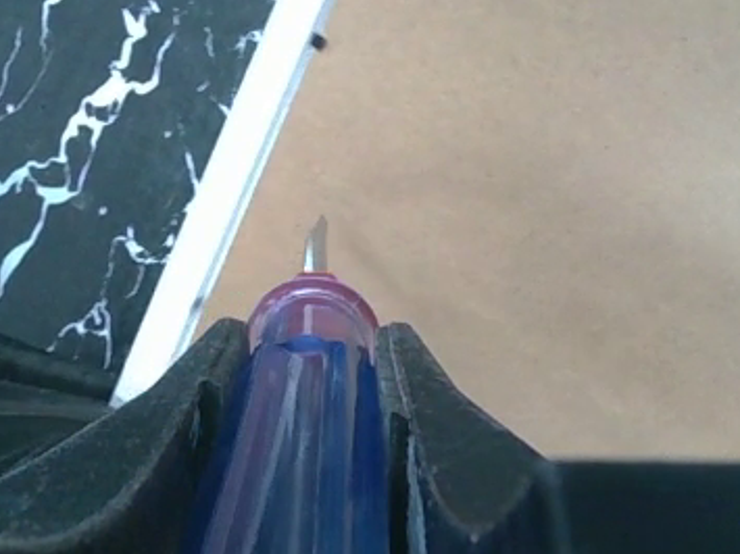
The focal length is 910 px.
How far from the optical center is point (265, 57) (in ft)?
0.984

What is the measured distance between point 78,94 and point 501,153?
169 mm

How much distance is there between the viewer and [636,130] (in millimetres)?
259

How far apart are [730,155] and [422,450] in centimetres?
19.3

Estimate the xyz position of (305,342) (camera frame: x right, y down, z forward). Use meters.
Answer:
(-0.010, 0.010, 0.136)

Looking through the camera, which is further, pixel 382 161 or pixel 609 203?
pixel 382 161

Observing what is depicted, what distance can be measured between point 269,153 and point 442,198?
2.46 inches

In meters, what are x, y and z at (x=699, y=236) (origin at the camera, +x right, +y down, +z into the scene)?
(0.092, -0.012, 0.254)

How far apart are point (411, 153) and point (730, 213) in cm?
9.5

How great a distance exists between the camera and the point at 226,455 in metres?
0.111

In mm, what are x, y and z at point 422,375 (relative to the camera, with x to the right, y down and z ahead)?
(6, 12, 115)

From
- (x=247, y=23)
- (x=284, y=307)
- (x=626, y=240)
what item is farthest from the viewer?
(x=247, y=23)

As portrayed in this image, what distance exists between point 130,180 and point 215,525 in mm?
251

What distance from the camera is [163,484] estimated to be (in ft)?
0.274

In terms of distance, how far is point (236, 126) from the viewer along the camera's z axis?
0.997 feet

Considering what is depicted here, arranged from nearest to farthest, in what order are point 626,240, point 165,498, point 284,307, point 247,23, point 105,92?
point 165,498, point 284,307, point 626,240, point 247,23, point 105,92

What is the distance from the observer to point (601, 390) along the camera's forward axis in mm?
265

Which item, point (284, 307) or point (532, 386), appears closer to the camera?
point (284, 307)

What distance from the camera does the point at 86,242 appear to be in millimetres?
340

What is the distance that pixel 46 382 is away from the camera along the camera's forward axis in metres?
0.303

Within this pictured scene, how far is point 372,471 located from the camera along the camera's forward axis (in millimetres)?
111

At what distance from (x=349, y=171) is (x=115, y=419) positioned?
0.199 meters

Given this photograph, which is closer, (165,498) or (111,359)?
(165,498)
